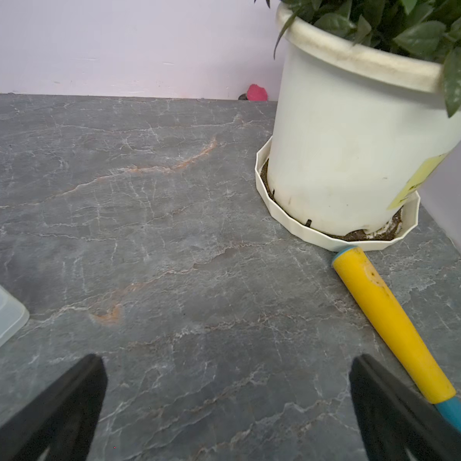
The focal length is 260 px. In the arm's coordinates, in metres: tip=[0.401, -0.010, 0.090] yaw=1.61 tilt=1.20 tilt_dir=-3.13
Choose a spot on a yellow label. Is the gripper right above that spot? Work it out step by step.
Yellow label: pixel (431, 162)
Going straight down, the gripper lands at: (216, 411)
Offset right in the picture ≈ 0.140 m
Offset up in the picture ≈ 0.123 m
Picture right, in the arm's axes = (cos(yaw), sin(yaw)) = (cos(1.61), sin(1.61)) = (-0.039, 0.999)
Picture up, in the arm's axes = (-sin(yaw), cos(yaw)) = (-0.999, -0.039)
Move = offset right × picture right + offset up × picture up = 0.140 × (-0.039, 0.999) + 0.123 × (-0.999, -0.039) = (-0.128, 0.135) m
Goal = tip + move = (0.401, -0.010) + (-0.128, 0.135) = (0.273, 0.125) m
Distance to move = √((-0.128)² + 0.135²) = 0.186 m
Lined up (within 0.02 m)? 0.186 ≥ 0.02, so no
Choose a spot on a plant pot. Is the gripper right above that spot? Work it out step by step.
Plant pot: pixel (365, 133)
Going straight down, the gripper lands at: (216, 411)
Offset right in the picture ≈ 0.086 m
Offset up in the picture ≈ 0.124 m
Picture right, in the arm's axes = (cos(yaw), sin(yaw)) = (cos(1.61), sin(1.61)) = (-0.039, 0.999)
Picture up, in the arm's axes = (-sin(yaw), cos(yaw)) = (-0.999, -0.039)
Move = offset right × picture right + offset up × picture up = 0.086 × (-0.039, 0.999) + 0.124 × (-0.999, -0.039) = (-0.127, 0.081) m
Goal = tip + move = (0.401, -0.010) + (-0.127, 0.081) = (0.274, 0.071) m
Distance to move = √((-0.127)² + 0.081²) = 0.151 m
Lined up (within 0.02 m)? 0.151 ≥ 0.02, so no
